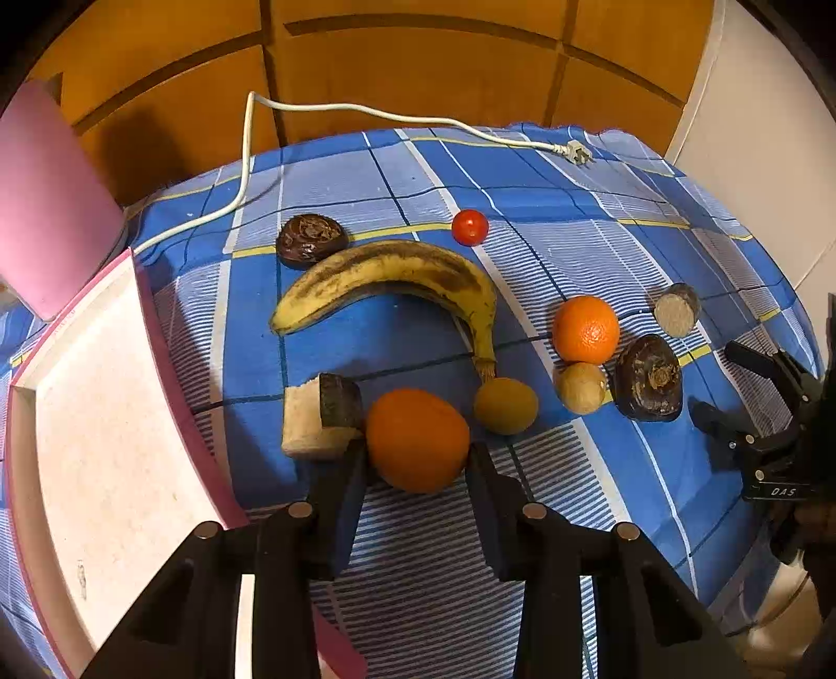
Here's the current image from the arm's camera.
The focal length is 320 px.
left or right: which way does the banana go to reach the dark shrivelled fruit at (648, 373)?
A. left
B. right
B.

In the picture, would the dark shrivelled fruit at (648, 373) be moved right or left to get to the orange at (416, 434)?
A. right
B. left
B.

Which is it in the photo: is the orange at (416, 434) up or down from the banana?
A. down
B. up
A.

